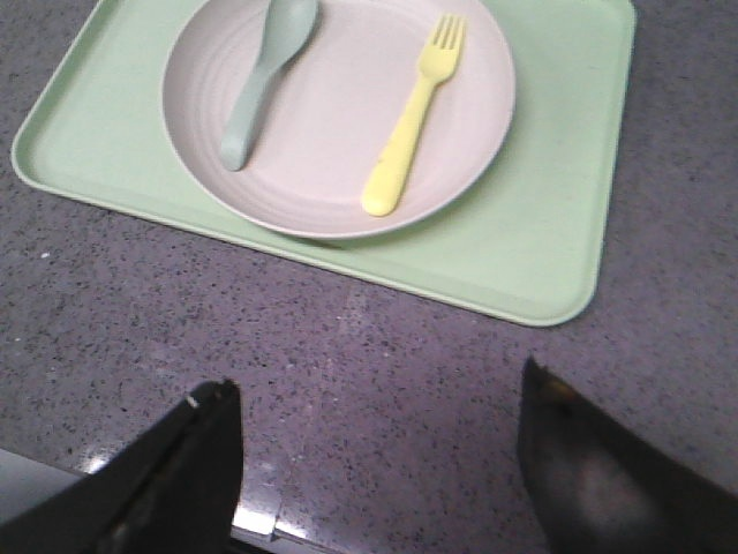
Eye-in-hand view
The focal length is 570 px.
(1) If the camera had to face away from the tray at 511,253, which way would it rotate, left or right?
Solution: left
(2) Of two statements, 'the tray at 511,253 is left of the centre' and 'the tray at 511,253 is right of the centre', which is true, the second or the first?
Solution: the second
